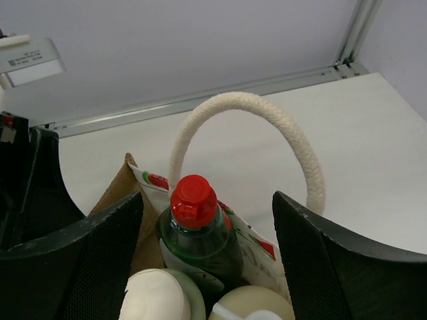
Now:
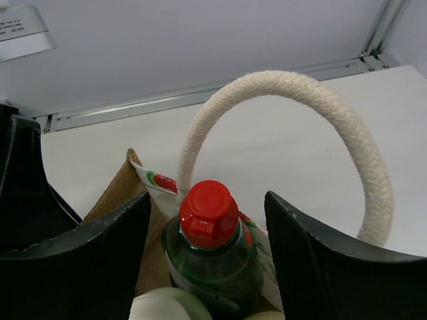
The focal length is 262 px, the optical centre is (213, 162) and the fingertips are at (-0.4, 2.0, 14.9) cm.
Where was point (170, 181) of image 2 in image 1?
[162, 179]
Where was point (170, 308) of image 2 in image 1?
[165, 280]
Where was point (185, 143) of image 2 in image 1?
[174, 147]
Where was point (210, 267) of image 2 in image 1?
[196, 245]
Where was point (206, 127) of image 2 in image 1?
[190, 133]
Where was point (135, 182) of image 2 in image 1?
[132, 181]
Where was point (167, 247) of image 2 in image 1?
[162, 235]
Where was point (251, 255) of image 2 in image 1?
[231, 238]
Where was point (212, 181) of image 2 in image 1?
[195, 175]
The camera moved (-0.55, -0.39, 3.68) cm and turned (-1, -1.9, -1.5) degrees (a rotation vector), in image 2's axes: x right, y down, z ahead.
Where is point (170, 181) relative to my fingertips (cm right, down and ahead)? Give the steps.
Match in image 1: (162, 179)
Lens distortion: small
Corrected for the turn = (162, 179) rotated by (1, 1.9, 1.5) degrees = (171, 173)
Disparity in y = 173 - 181 = -8 px, too small to triangulate
Depth by eye ≈ 19.2 cm
Right of the camera = (x - centre x) · depth / focal length = (170 - 213) · 19.2 / 262 = -3.2 cm
Down from the camera = (y - centre y) · depth / focal length = (181 - 162) · 19.2 / 262 = 1.4 cm
From the fingertips = (right, down, depth) - fingertips = (-3.2, 1.4, 19.2) - (-0.4, 2.0, 14.9) = (-2.8, -0.6, 4.3) cm
If I closed now, would that point be between the fingertips? no
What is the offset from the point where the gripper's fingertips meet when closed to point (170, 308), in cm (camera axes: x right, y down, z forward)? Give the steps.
Match in image 1: (165, 280)
Lens distortion: small
Corrected for the turn = (165, 280) rotated by (1, 1.9, 1.5) degrees = (171, 273)
Disparity in y = 273 - 308 = -35 px
Pixels from centre = 273 - 162 = 111 px
Depth = (focal length · move down - pixels from centre · move ahead) / disparity = (262 · (-0.39) - 111 · 3.68) / (-35) = (-102.18 - 408.48) / (-35) = -510.66 / (-35) = 14.6 cm
Right of the camera = (x - centre x) · depth / focal length = (170 - 213) · 14.6 / 262 = -2.4 cm
Down from the camera = (y - centre y) · depth / focal length = (308 - 162) · 14.6 / 262 = 8.1 cm
From the fingertips = (right, down, depth) - fingertips = (-2.4, 8.1, 14.6) - (-0.4, 2.0, 14.9) = (-2.0, 6.1, -0.3) cm
If I closed now, would that point be between the fingertips? no
